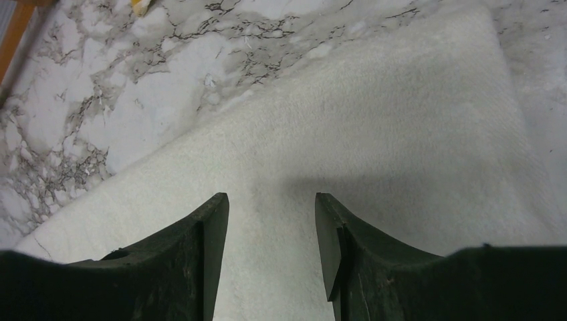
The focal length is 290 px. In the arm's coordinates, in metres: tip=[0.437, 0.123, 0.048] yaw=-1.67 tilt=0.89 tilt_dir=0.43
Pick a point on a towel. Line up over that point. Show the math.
Towel: pixel (384, 128)
Spot straight below the gripper: (298, 187)
Gap right in the picture ≈ 0.049 m
Gap up in the picture ≈ 0.036 m
Picture right, in the arm's axes = (cos(yaw), sin(yaw)) = (cos(-1.67), sin(-1.67)) = (-0.099, -0.995)
Picture up, in the arm's axes = (-sin(yaw), cos(yaw)) = (0.995, -0.099)
Move = gap right * picture right + gap up * picture up = 0.049 * (-0.099, -0.995) + 0.036 * (0.995, -0.099) = (0.031, -0.052) m
New position = tip + move = (0.437, 0.123) + (0.031, -0.052) = (0.468, 0.071) m
Length of the move = sqrt(0.031^2 + (-0.052)^2) = 0.061 m
Lined up already (within 0.02 m)? 0.061 >= 0.02, so no
